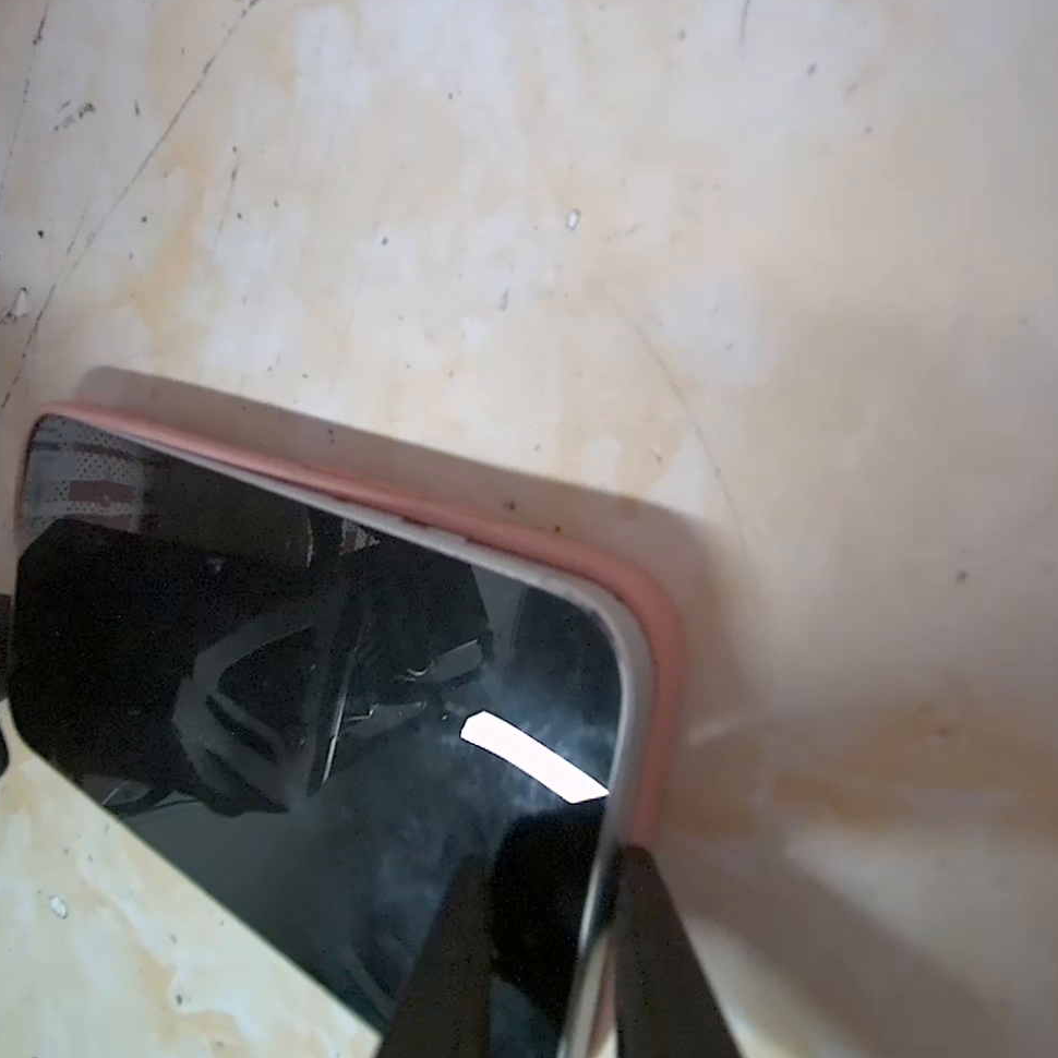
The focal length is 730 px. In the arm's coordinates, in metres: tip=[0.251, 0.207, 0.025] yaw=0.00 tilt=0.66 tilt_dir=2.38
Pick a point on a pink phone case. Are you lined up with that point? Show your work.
Pink phone case: pixel (661, 663)
Going straight down, the gripper lands at: (543, 895)
Offset right in the image ≈ 0.012 m
Offset up in the image ≈ 0.028 m
Image right, in the arm's axes = (cos(yaw), sin(yaw)) = (cos(0.00), sin(0.00)) = (1.000, 0.000)
Image up, in the arm's axes = (-sin(yaw), cos(yaw)) = (0.000, 1.000)
Move = offset right × image right + offset up × image up = 0.012 × (1.000, 0.000) + 0.028 × (0.000, 1.000) = (0.012, 0.028) m
Target = tip + move = (0.251, 0.207) + (0.012, 0.028) = (0.263, 0.235) m
Length of the move = √(0.012² + 0.028²) = 0.030 m
Lined up (within 0.02 m)? 0.030 ≥ 0.02, so no
